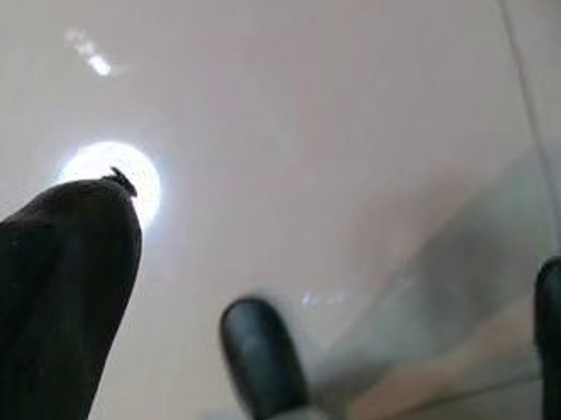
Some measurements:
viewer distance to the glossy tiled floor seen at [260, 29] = 685 millimeters.
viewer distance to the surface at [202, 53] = 684 millimeters.
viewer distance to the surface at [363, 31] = 693 millimeters.
